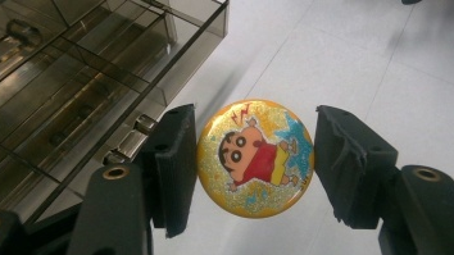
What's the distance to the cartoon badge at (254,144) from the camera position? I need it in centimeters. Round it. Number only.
9
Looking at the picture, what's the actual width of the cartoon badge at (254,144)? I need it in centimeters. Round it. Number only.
4
